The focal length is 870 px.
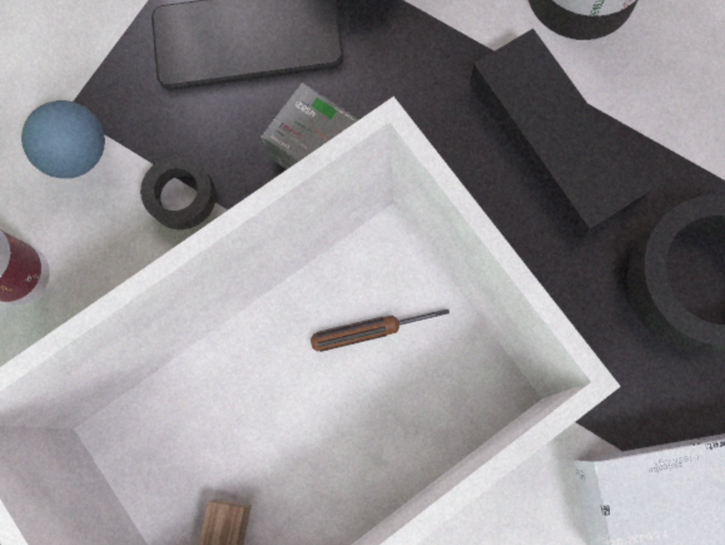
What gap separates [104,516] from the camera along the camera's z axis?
567 millimetres

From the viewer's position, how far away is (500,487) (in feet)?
1.987

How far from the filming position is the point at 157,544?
0.606 meters

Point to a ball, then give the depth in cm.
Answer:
(63,139), 61.3 cm

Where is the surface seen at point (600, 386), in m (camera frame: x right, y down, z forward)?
(0.124, 0.059, 0.448)

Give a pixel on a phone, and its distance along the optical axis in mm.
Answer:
[247, 36], 671 mm

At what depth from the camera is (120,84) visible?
2.222 feet

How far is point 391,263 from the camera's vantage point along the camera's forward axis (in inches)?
25.06

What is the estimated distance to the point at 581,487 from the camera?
23.29 inches

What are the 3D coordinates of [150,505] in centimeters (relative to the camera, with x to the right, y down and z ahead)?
(-14.6, 16.1, 61.1)

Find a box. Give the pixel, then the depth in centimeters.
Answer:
(695, 496), 53.0 centimeters

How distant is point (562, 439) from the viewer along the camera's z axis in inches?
24.01

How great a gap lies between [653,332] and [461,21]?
281 millimetres

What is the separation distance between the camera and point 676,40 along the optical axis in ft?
2.179
